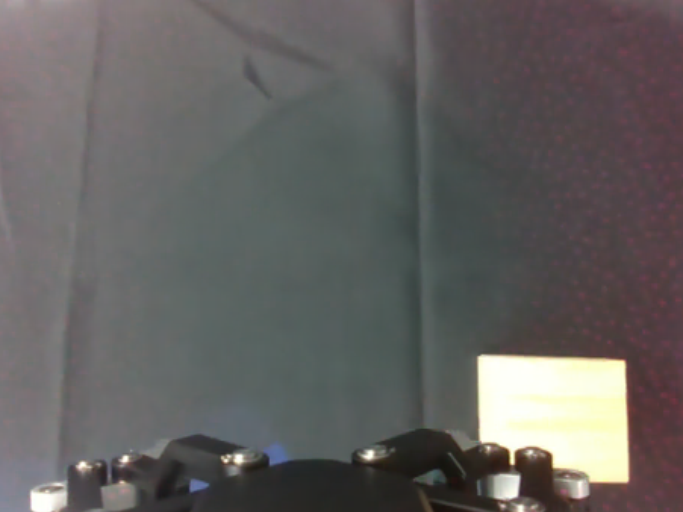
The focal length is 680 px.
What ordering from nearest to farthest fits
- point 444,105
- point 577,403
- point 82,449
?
1. point 577,403
2. point 82,449
3. point 444,105

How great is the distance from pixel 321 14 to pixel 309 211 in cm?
13.0

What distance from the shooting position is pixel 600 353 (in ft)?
1.325

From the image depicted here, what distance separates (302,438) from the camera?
0.396m

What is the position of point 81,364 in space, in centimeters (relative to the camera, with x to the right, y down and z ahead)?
(-15.4, 6.4, 40.3)

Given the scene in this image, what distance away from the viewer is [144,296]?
1.344 feet

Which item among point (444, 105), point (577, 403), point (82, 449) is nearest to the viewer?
point (577, 403)

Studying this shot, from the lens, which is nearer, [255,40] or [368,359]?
[368,359]

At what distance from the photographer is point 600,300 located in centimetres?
40.9

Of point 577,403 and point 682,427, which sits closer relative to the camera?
point 577,403

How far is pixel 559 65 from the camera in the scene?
43.3 cm

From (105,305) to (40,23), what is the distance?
190 mm

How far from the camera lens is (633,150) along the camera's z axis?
42.4cm

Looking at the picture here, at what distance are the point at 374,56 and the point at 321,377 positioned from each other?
204 mm

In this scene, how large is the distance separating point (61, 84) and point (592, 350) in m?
0.365

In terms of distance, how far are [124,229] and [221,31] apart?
0.142 metres

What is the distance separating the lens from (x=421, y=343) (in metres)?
0.405

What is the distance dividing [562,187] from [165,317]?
0.253 m

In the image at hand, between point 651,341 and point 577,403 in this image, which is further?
point 651,341

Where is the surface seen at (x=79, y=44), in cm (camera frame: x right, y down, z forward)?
(-16.8, -13.6, 43.5)

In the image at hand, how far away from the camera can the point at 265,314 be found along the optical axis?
40.8 centimetres

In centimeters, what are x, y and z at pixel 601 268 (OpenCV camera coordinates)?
(15.4, 0.8, 41.2)

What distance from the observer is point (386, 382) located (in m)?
0.402
